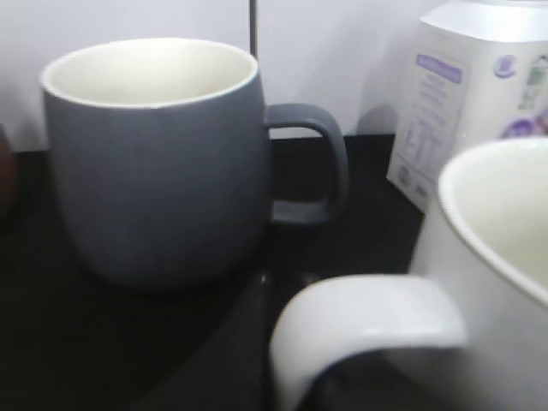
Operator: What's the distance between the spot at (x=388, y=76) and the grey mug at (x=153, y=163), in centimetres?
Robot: Around 19.6 cm.
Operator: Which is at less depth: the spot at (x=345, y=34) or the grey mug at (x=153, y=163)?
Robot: Closer: the grey mug at (x=153, y=163)
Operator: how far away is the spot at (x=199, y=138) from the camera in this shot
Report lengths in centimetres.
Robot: The camera is 14.1 cm from the spot at (x=199, y=138).
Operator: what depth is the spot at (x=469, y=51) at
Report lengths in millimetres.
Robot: The spot at (x=469, y=51) sits about 182 mm away.
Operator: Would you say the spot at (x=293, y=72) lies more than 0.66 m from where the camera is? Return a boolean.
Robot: False
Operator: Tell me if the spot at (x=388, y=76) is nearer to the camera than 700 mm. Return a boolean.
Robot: True
